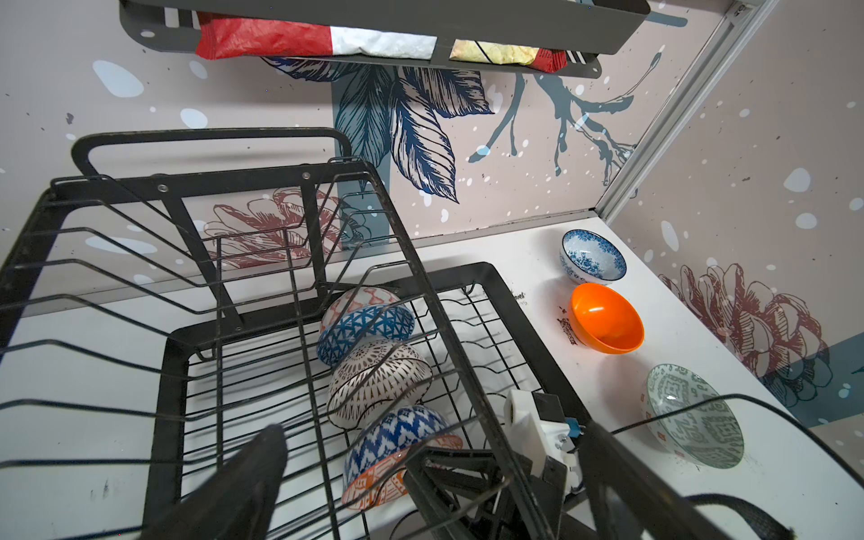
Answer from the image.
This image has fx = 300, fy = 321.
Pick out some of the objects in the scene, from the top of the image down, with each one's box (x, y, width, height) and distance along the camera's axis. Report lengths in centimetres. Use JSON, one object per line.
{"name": "red white snack bag", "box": [196, 13, 240, 47], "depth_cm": 18.2}
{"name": "blue white patterned bowl", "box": [559, 230, 68, 54], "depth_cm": 60.0}
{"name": "orange bowl", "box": [568, 283, 76, 71], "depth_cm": 49.4}
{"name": "blue patterned bowl", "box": [317, 305, 98, 62], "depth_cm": 34.2}
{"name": "black white patterned bowl", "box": [327, 338, 105, 91], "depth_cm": 29.4}
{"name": "green patterned bowl", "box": [641, 364, 103, 105], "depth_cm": 40.3}
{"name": "blue patterned bowl", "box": [342, 405, 121, 105], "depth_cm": 24.4}

